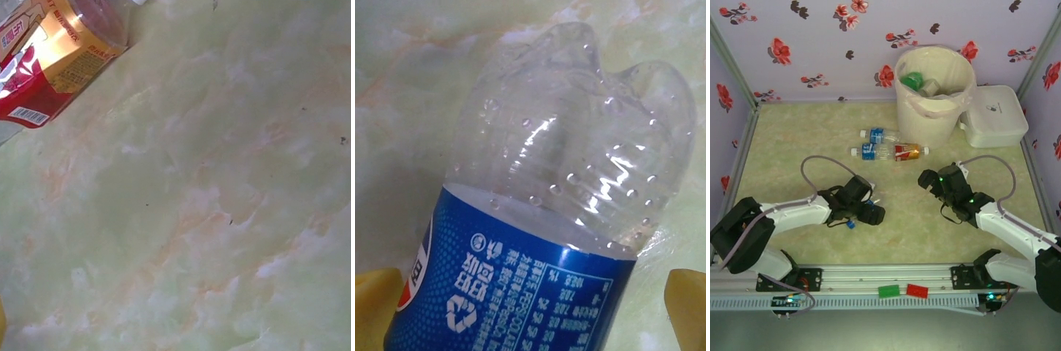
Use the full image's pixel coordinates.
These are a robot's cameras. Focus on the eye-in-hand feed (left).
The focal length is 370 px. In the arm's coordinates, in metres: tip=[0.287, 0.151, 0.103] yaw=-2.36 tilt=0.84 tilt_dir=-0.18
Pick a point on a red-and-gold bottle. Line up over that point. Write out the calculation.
Red-and-gold bottle: pixel (49, 46)
Where the gripper would land: (294, 275)
Gap right in the picture ≈ -0.109 m
Gap up in the picture ≈ 0.125 m
Picture right, in the arm's axes = (cos(yaw), sin(yaw)) = (cos(-2.36), sin(-2.36)) = (-0.710, -0.704)
Picture up, in the arm's axes = (-sin(yaw), cos(yaw)) = (0.704, -0.710)
Move = gap right × picture right + gap up × picture up = -0.109 × (-0.710, -0.704) + 0.125 × (0.704, -0.710) = (0.165, -0.012) m
Target = tip + move = (0.287, 0.151) + (0.165, -0.012) = (0.452, 0.139) m
Distance to move = √(0.165² + (-0.012)²) = 0.165 m
Lined up already (within 0.02 m)? 0.165 ≥ 0.02, so no
